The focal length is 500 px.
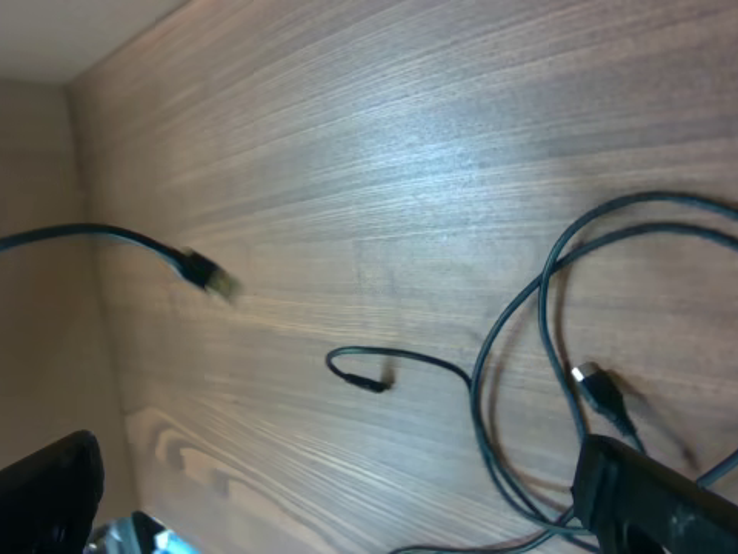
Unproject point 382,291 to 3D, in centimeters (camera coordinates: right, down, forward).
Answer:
(1.1, 1.3, 45.4)

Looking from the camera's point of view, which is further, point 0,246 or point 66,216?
point 66,216

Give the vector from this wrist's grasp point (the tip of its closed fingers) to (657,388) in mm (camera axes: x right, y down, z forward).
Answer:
(188, 36, 229)

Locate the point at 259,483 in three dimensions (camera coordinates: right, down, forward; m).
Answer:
(-0.145, 0.271, 0.647)

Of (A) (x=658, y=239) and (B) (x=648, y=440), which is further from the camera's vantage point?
(B) (x=648, y=440)

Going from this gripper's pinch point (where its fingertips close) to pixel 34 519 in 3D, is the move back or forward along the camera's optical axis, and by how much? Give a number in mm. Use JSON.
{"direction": "back", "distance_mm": 22}

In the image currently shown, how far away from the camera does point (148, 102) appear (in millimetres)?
652

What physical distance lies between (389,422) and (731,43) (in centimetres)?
37.6

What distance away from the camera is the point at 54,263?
82.0 cm

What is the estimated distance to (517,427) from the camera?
0.392 m

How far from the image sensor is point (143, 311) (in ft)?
2.543

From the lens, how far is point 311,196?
48.9cm

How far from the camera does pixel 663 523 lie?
0.075 m

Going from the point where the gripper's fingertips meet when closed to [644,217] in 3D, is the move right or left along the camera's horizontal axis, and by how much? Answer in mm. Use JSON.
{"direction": "right", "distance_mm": 173}

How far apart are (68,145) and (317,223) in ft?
1.954

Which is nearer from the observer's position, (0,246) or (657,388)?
(657,388)

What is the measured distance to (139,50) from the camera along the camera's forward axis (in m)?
0.645

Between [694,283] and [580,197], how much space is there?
8.4cm

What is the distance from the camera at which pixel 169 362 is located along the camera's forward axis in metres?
0.747

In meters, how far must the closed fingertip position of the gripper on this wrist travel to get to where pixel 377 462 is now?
0.430

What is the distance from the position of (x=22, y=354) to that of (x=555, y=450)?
815mm

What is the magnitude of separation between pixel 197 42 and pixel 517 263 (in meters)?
0.446

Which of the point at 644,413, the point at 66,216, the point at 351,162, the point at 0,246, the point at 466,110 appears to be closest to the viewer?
the point at 644,413

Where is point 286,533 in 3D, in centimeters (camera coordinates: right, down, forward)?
(-10.5, 32.4, 62.5)

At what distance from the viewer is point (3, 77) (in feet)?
2.422

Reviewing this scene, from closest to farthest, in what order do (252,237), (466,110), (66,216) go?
(466,110) → (252,237) → (66,216)

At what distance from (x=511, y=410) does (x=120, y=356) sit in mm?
728
